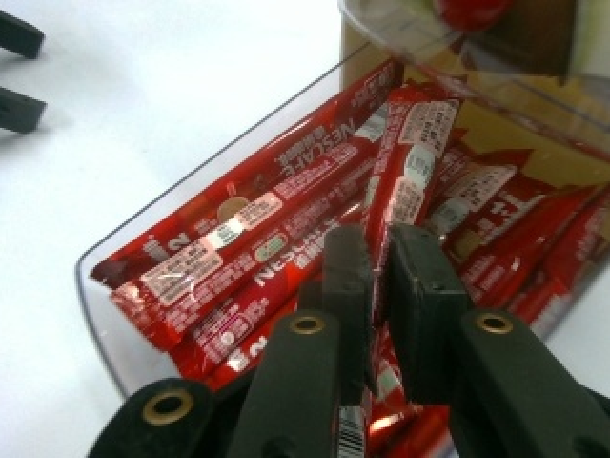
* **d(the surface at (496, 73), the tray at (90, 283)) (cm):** 15
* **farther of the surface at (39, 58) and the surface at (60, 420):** surface at (39, 58)
